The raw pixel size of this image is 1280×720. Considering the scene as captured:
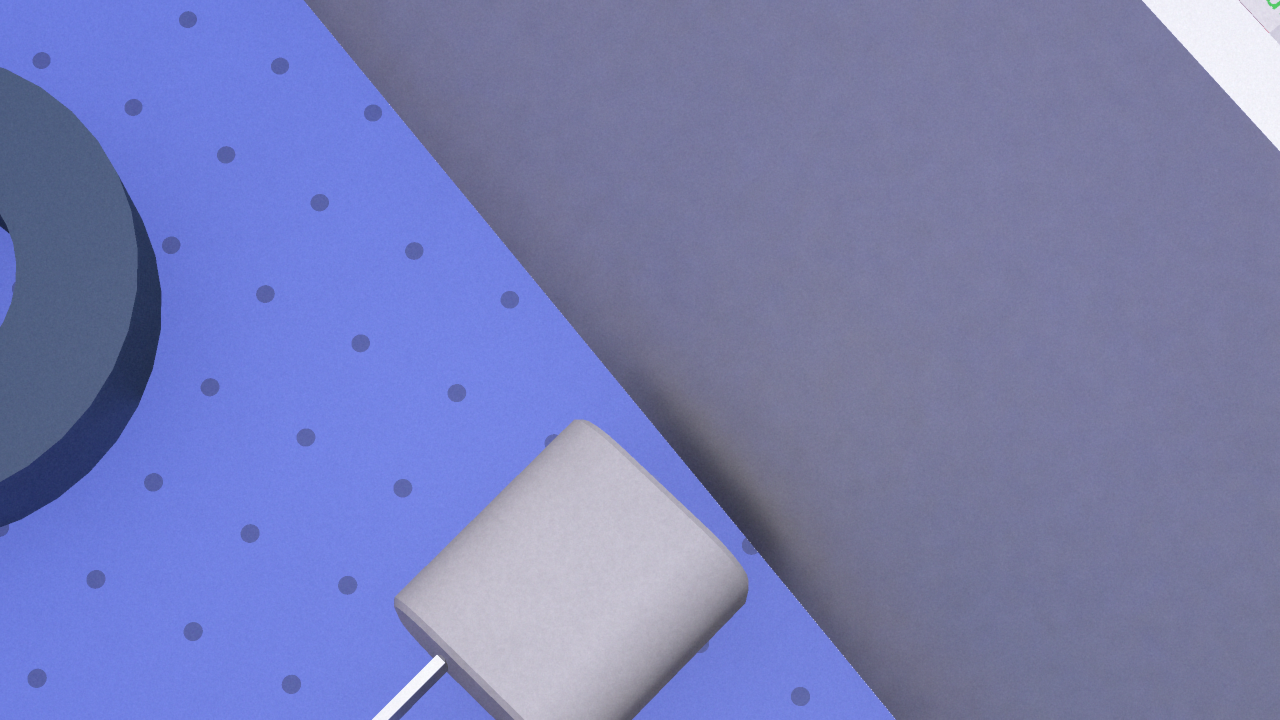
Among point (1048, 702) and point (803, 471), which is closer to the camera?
point (1048, 702)

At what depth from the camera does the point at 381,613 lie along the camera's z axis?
0.364 meters

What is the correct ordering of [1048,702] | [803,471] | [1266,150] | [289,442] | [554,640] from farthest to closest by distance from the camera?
1. [289,442]
2. [554,640]
3. [803,471]
4. [1048,702]
5. [1266,150]

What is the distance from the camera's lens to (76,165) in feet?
1.184

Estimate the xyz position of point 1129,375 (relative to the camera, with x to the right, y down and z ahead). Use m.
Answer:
(0.035, 0.001, 0.193)

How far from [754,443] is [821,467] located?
24 millimetres

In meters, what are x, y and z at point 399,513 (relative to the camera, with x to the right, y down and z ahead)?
(-0.033, 0.021, 0.367)

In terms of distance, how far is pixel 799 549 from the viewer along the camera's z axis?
0.340m

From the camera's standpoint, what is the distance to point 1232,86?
14.9 cm

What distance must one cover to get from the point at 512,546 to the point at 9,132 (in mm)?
90

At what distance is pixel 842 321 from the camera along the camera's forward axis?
0.821ft

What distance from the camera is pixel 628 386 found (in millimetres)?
368

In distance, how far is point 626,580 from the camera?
1.110ft

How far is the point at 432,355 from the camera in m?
0.374

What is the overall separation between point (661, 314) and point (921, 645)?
49 mm

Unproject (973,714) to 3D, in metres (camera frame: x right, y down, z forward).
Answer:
(0.039, 0.042, 0.315)

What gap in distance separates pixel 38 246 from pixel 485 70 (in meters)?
0.079

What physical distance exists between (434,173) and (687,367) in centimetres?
7.1

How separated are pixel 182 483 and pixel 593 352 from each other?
5.9 centimetres

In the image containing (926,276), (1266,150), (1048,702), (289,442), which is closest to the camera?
(1266,150)

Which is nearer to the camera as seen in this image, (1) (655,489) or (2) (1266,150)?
(2) (1266,150)

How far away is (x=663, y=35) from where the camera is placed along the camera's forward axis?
239 millimetres
